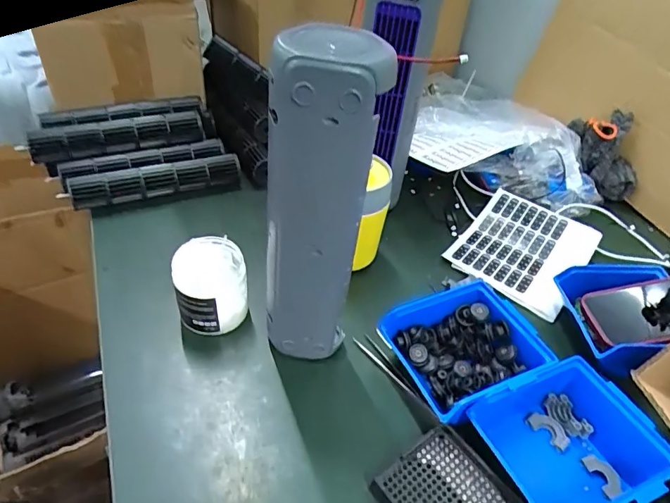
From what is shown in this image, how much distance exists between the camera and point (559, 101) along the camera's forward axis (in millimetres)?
1041

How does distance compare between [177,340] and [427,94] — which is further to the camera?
[427,94]

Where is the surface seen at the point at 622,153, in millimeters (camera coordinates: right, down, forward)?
(452, -154, 726)

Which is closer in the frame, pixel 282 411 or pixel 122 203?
pixel 282 411

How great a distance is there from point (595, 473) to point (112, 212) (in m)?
0.646

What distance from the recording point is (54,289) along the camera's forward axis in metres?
1.101

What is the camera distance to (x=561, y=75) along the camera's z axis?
3.244ft

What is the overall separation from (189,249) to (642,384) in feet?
1.510

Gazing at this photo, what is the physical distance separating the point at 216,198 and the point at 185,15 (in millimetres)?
244

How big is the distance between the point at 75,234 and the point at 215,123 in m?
0.474

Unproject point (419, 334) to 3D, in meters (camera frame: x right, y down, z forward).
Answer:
(0.089, 0.087, 0.487)

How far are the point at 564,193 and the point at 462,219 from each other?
0.530ft

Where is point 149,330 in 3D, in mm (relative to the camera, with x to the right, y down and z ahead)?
(-212, 91, 528)

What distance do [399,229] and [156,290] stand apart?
34.2 cm

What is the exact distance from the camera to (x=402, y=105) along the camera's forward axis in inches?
23.40

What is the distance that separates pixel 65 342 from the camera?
1164 mm

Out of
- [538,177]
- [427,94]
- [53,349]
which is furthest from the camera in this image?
[53,349]

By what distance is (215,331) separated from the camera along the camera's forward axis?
50.1 cm

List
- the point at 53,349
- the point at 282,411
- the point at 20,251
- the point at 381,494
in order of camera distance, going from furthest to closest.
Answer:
the point at 53,349 > the point at 20,251 > the point at 282,411 > the point at 381,494

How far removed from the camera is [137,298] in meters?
0.550

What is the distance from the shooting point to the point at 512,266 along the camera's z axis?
627mm

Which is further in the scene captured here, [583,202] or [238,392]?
[583,202]

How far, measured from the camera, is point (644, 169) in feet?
2.373
